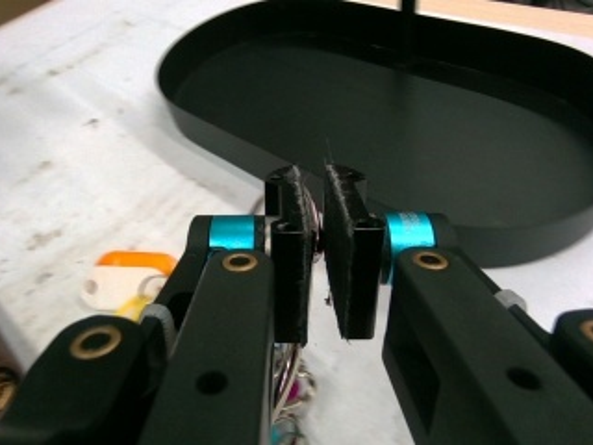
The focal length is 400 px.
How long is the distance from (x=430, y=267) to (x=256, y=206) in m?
0.159

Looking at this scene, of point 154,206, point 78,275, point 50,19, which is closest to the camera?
point 78,275

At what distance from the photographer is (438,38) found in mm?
268

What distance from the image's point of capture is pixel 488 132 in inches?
9.17

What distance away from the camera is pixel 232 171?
0.247 metres

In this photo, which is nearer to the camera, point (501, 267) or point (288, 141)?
point (501, 267)

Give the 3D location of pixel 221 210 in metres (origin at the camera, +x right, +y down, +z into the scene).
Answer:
(-0.043, -0.007, 0.228)

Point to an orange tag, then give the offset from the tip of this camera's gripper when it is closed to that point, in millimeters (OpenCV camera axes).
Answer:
[123, 273], offset (-91, 19, 85)

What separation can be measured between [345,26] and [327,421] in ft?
0.913

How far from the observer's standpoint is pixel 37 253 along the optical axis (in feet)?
0.747

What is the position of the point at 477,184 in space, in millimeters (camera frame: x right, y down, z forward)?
(92, -19, 210)

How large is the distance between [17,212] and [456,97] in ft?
0.956

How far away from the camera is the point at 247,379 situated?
0.161ft

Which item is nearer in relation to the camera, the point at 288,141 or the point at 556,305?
the point at 556,305

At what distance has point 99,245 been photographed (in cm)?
22.5

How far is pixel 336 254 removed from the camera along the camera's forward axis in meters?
0.093

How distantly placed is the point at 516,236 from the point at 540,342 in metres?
0.109

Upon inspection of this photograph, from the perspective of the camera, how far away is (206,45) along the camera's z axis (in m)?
0.328
